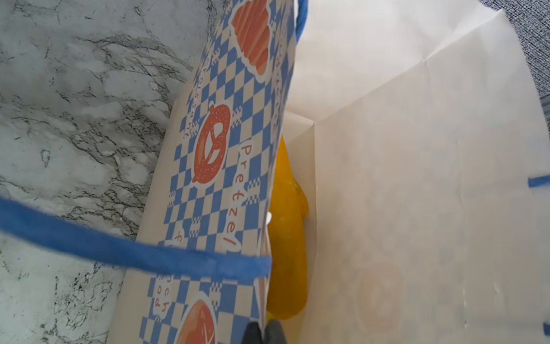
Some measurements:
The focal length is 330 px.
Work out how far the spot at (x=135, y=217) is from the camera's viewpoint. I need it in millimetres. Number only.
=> 317
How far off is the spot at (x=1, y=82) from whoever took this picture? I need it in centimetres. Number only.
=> 27.9
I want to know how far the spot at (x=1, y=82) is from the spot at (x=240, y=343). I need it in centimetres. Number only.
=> 33.3
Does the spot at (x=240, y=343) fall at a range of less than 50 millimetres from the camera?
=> No
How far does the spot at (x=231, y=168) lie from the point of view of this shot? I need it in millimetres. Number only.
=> 114
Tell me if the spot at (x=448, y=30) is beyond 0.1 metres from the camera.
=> Yes
